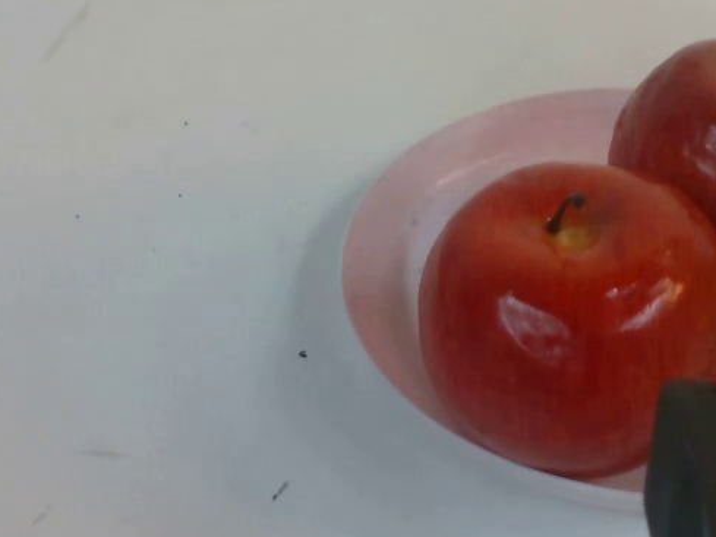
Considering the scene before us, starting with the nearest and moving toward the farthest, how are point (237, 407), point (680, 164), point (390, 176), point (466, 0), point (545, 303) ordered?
point (545, 303) → point (680, 164) → point (237, 407) → point (390, 176) → point (466, 0)

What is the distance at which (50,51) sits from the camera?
0.463 metres

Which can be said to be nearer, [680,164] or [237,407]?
[680,164]

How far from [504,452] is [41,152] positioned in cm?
26.4

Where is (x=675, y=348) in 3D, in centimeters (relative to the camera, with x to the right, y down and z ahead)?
(7.2, 1.8, 19.9)

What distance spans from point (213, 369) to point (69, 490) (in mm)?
56

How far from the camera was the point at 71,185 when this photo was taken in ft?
1.224

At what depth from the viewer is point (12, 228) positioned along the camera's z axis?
1.166 feet

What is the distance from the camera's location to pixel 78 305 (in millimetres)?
319

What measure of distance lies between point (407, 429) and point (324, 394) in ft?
0.098

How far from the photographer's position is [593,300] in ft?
0.645

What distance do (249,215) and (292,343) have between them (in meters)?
0.072

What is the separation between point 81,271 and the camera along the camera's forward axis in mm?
332

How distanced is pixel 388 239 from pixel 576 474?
0.383 feet

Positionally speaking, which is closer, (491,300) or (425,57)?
(491,300)

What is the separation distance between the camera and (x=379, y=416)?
268mm

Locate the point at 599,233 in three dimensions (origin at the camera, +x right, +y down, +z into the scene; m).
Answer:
(0.058, -0.008, 0.211)

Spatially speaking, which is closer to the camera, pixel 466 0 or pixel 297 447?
pixel 297 447

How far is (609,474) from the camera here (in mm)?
221

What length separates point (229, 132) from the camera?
1.282ft

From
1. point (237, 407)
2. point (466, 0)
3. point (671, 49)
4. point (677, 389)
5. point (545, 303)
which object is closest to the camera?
point (677, 389)

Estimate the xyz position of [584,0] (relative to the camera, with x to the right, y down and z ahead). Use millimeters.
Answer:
(114, -135, 446)

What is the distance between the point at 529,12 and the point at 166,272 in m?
0.234
